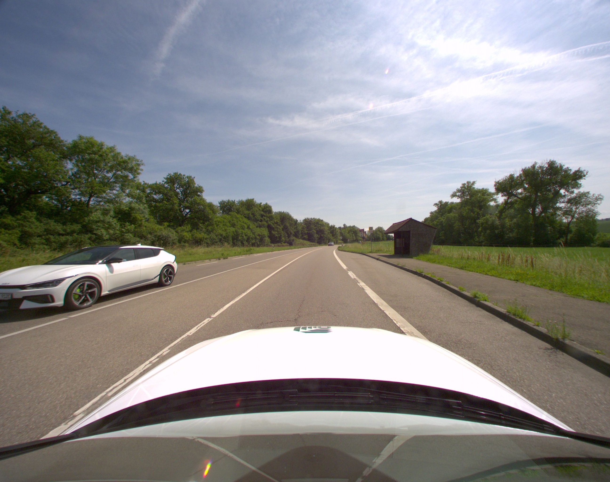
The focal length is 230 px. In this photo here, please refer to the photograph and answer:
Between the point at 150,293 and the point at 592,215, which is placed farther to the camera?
the point at 592,215

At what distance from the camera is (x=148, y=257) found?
8.56 meters

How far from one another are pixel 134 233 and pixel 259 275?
21.4 metres

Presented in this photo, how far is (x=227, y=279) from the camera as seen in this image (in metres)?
9.74

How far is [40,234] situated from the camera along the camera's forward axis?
17.2m

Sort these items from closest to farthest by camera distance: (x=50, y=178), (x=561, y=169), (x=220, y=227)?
1. (x=50, y=178)
2. (x=220, y=227)
3. (x=561, y=169)

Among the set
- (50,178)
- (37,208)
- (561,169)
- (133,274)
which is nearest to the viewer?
(133,274)

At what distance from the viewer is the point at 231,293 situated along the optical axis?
7.02 metres

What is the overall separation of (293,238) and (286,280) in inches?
2437

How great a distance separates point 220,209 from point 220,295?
48.9 metres

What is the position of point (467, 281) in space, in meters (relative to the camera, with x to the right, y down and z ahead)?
(5.12, 1.33, 7.41)

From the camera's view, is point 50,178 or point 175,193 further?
point 175,193

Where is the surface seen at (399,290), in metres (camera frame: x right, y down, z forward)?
(2.80, 1.55, 7.04)

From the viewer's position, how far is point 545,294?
5.46m

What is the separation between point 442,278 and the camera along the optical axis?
771 centimetres

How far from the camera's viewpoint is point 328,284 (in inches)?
324

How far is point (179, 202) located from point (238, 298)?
33680mm

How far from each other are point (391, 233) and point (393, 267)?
35.2ft

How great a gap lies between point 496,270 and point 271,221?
54135 mm

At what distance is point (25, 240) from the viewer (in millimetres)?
16212

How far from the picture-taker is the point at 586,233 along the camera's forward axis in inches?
2965

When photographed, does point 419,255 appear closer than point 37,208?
Yes

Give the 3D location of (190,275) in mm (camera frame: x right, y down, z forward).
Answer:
(-5798, 1755, 11195)
